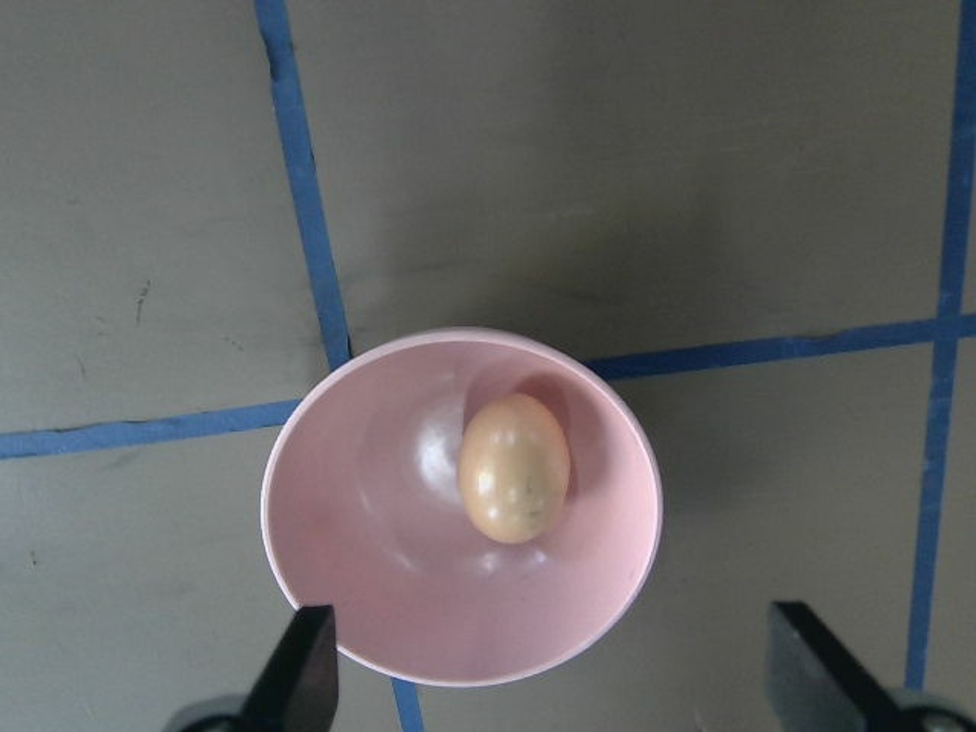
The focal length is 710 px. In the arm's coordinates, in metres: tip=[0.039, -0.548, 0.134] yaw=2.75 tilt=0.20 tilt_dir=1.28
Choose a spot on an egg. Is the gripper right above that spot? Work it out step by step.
Egg: at (513, 461)
Going straight down, the gripper lands at: (520, 445)
Gap right in the picture ~ -0.003 m
Gap up in the picture ~ -0.006 m
Picture right, in the arm's axes = (cos(yaw), sin(yaw)) = (cos(2.75), sin(2.75)) = (-0.924, 0.382)
Picture up, in the arm's axes = (-sin(yaw), cos(yaw)) = (-0.382, -0.924)
Move = gap right * picture right + gap up * picture up = -0.003 * (-0.924, 0.382) + (-0.006) * (-0.382, -0.924) = (0.005, 0.004) m
New position = tip + move = (0.039, -0.548) + (0.005, 0.004) = (0.044, -0.544) m
Length of the move = sqrt(0.005**2 + 0.004**2) = 0.006 m
Lined up (within 0.02 m)? 0.006 < 0.02, so yes
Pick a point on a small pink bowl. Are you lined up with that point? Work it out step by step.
Small pink bowl: at (443, 606)
Going straight down, the gripper lands at: (520, 445)
Gap right in the picture ~ -0.030 m
Gap up in the picture ~ -0.068 m
Picture right, in the arm's axes = (cos(yaw), sin(yaw)) = (cos(2.75), sin(2.75)) = (-0.924, 0.382)
Picture up, in the arm's axes = (-sin(yaw), cos(yaw)) = (-0.382, -0.924)
Move = gap right * picture right + gap up * picture up = -0.030 * (-0.924, 0.382) + (-0.068) * (-0.382, -0.924) = (0.054, 0.051) m
New position = tip + move = (0.039, -0.548) + (0.054, 0.051) = (0.093, -0.497) m
Length of the move = sqrt(0.054**2 + 0.051**2) = 0.074 m
Lined up (within 0.02 m)? 0.074 >= 0.02, so no
